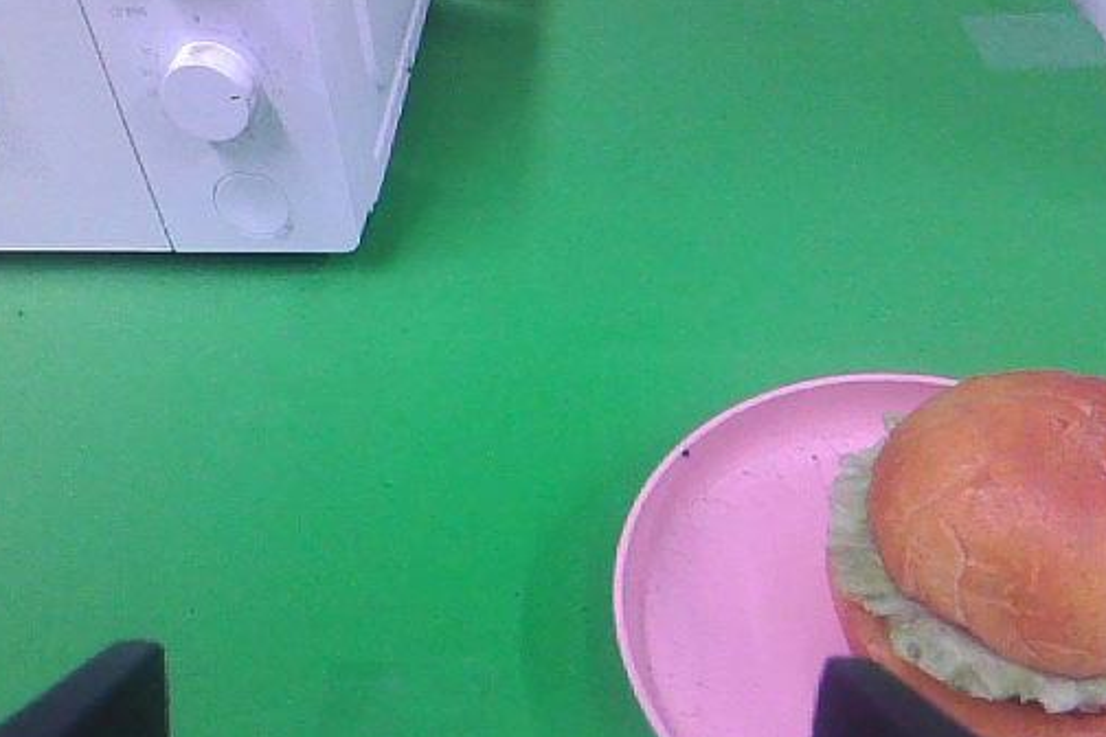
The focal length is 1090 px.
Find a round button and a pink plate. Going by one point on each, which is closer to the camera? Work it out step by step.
Round button: pixel (207, 84), depth ≈ 43.6 cm
Pink plate: pixel (725, 613), depth ≈ 38.5 cm
Depths: 38.5 < 43.6
Closer: pink plate
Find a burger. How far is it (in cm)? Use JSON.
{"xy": [1017, 525], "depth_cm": 27.1}
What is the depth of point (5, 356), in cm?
53.5
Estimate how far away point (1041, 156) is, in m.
0.539
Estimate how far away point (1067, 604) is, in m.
0.266
